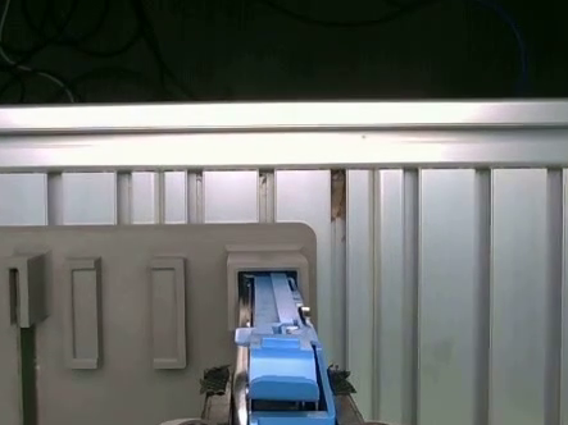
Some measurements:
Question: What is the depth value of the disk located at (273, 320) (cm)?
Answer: 17.4 centimeters

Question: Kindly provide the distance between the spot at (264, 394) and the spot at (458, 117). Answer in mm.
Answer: 209 millimeters

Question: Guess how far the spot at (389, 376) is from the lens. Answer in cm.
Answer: 29.4 centimeters

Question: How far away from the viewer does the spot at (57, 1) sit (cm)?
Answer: 106.9 centimeters

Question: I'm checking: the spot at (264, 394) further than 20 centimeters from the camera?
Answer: no

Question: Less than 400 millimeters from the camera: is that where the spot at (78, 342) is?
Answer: yes

